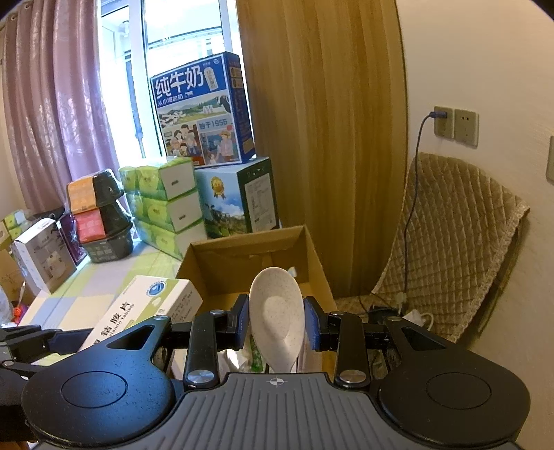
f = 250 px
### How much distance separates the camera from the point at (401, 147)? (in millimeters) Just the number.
751

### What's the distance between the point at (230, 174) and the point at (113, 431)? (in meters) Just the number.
0.563

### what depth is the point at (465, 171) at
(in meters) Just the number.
0.474

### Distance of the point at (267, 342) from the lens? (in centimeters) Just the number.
13.1

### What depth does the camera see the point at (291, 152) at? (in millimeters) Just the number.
714

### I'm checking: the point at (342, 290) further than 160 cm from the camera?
No

